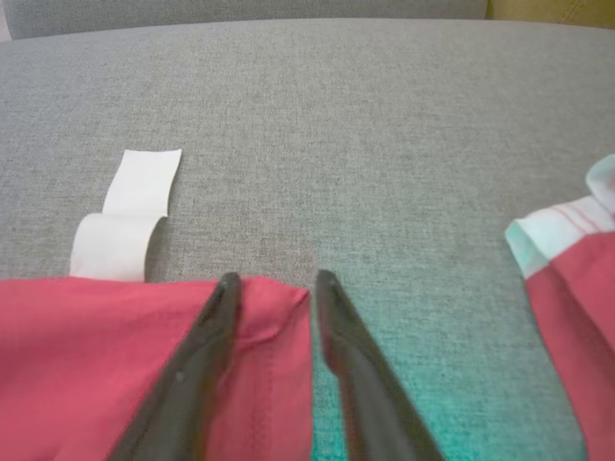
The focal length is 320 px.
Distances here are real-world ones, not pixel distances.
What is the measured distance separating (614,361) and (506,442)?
3.7cm

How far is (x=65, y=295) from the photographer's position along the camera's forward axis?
9.1 centimetres

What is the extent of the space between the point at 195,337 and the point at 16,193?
107mm

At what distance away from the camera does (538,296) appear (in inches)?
4.17

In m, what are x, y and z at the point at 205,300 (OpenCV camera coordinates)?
(-0.032, 0.022, 0.096)

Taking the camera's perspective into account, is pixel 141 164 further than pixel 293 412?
Yes

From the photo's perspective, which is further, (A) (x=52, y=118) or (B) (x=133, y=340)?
(A) (x=52, y=118)

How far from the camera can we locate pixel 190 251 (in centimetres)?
10.8

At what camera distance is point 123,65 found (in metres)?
0.170

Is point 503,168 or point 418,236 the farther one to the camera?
point 503,168

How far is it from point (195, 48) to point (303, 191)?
124 millimetres

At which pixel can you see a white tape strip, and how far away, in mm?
(132, 211), 114 mm

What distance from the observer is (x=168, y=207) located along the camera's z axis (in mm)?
117

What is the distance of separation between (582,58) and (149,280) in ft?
0.856

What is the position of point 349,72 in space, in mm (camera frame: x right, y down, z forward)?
(21, -81, 171)

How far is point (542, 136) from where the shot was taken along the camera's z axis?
6.02 inches

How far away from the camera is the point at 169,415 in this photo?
0.056 meters

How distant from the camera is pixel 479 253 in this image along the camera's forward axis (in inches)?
4.60
